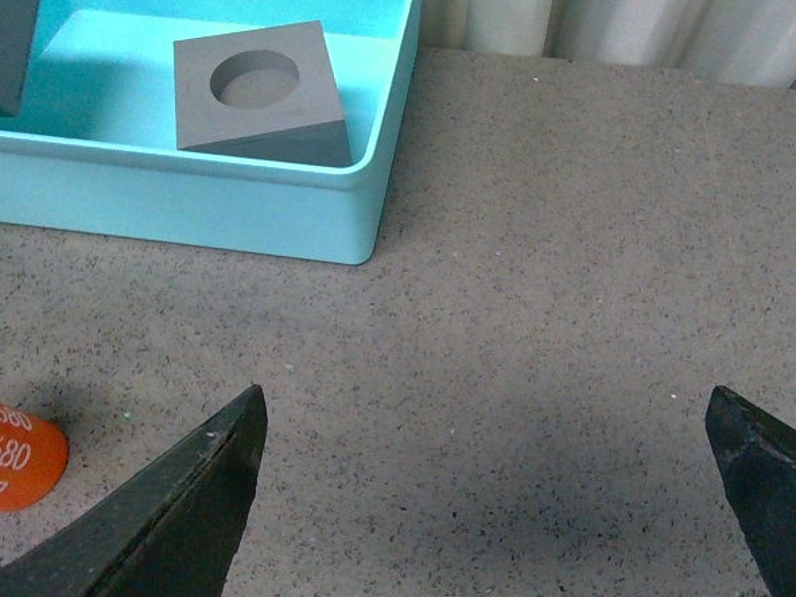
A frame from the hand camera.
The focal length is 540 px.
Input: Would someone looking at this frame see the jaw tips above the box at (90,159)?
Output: no
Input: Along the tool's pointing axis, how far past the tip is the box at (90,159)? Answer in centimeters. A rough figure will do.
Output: 18
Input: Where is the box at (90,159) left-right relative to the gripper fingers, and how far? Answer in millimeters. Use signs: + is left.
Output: +178
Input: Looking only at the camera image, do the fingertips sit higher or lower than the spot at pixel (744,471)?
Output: higher
